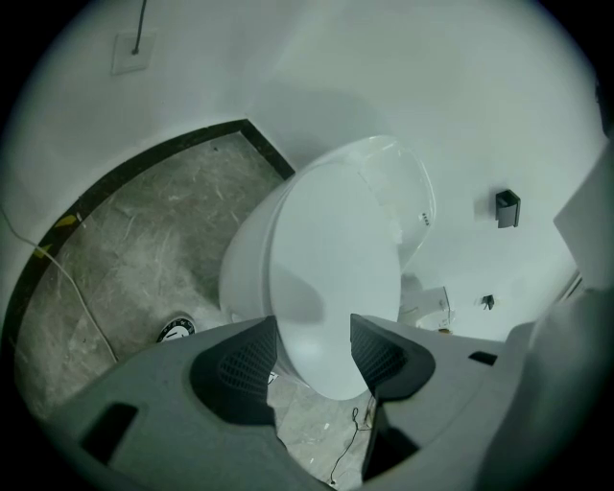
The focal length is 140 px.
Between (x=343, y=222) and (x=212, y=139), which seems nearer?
(x=343, y=222)

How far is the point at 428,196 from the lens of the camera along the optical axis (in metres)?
0.37

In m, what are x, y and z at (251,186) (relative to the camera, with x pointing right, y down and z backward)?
(-0.288, -0.288, -0.637)

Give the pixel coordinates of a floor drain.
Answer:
[175, 329]

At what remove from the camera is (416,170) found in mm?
343

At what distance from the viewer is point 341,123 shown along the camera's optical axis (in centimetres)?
51.3

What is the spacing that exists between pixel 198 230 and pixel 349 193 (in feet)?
1.64

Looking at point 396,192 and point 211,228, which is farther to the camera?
point 211,228

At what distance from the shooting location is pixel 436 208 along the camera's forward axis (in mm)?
610

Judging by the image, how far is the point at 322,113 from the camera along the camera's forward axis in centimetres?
50.3

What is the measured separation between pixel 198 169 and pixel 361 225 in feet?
2.17

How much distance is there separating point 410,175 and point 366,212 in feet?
0.91

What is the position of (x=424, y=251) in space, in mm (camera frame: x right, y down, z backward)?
(741, 35, -816)

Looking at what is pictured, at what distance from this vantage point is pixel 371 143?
308 mm

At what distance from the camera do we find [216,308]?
0.41 m

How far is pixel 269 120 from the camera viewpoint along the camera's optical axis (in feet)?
1.90

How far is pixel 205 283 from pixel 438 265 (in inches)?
52.18
